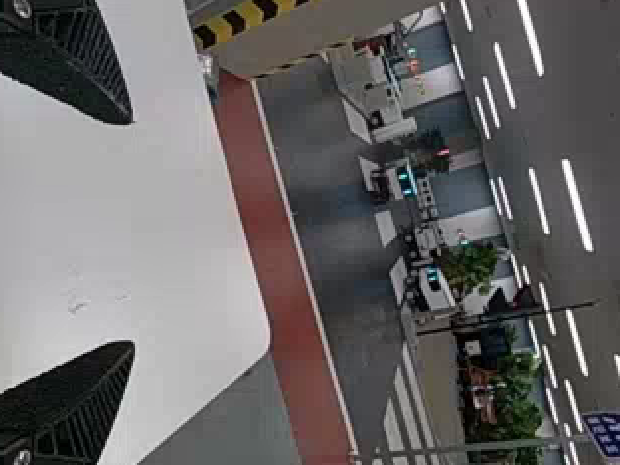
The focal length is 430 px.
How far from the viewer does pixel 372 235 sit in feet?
20.39

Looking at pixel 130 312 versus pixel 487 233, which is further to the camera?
pixel 487 233

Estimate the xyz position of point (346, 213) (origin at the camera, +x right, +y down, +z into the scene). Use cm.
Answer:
(42.4, -22.2, 506.2)

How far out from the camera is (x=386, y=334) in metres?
5.30

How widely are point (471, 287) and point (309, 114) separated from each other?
556.6 cm

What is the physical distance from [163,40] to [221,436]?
159.8 cm

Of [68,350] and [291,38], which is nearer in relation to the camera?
[68,350]

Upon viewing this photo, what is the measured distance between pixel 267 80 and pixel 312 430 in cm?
271.7

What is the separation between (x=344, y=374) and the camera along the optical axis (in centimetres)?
347.7

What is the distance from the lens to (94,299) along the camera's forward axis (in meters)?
0.35

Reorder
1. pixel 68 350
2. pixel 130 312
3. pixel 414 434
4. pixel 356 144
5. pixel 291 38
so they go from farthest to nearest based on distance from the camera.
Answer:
pixel 356 144 → pixel 414 434 → pixel 291 38 → pixel 130 312 → pixel 68 350

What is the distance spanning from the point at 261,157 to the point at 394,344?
351.3 cm

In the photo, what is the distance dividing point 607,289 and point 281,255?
470.4cm

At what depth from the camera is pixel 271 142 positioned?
332.1 cm

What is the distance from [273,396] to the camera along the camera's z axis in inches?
87.72

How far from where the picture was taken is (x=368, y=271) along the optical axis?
5.31 m

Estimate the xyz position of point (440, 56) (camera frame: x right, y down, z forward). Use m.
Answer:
(2.760, -3.746, 9.158)

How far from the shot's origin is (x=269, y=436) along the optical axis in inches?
81.70

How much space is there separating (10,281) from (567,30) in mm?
5511

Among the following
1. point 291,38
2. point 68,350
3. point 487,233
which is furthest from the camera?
point 487,233

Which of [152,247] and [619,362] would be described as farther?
[619,362]

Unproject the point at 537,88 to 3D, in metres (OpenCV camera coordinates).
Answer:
(3.165, -2.011, 6.004)

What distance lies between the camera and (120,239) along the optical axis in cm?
39.9
